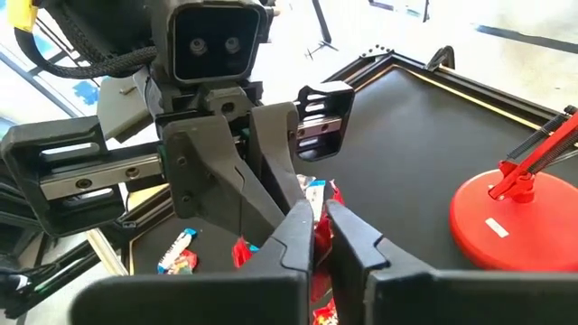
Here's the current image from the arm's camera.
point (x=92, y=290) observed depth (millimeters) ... 35
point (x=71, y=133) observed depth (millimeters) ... 126
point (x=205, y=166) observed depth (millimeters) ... 138
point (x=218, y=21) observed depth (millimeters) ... 144
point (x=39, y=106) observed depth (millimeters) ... 2933
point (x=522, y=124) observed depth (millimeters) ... 455
